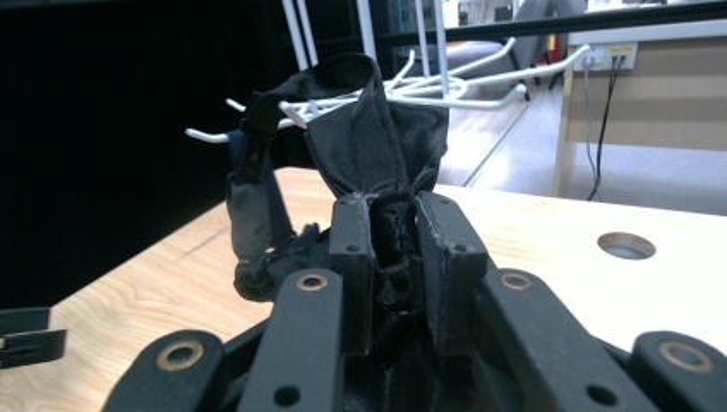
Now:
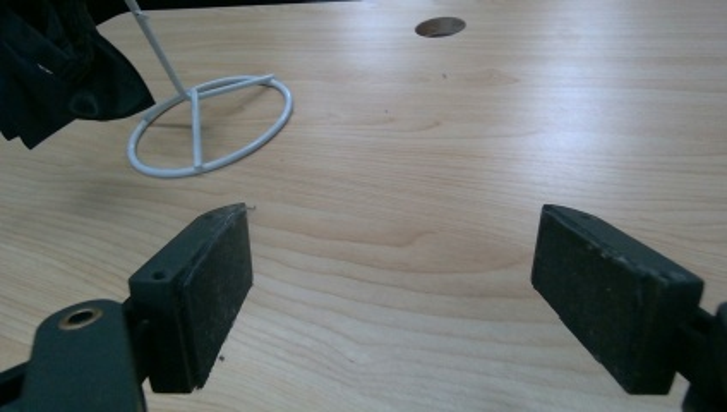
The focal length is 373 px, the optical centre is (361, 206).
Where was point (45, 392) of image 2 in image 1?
on the gripper
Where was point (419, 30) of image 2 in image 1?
[599, 241]
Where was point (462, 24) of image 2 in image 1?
[647, 244]
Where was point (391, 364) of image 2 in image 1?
out of view
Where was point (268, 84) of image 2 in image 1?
hidden
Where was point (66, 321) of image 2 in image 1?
on the gripper
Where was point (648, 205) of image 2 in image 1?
out of view
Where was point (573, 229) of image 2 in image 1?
on the gripper
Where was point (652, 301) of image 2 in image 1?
on the gripper
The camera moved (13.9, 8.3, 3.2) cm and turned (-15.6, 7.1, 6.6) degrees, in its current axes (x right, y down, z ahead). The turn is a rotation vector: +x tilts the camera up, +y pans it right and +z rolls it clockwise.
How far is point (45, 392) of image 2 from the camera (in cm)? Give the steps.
Match in image 1: it moves with the camera, so can't triangulate
Depth by eye ≈ 4.8 cm
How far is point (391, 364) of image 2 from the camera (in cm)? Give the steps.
Match in image 1: out of view, so can't triangulate
Depth by eye ≈ 15.1 cm
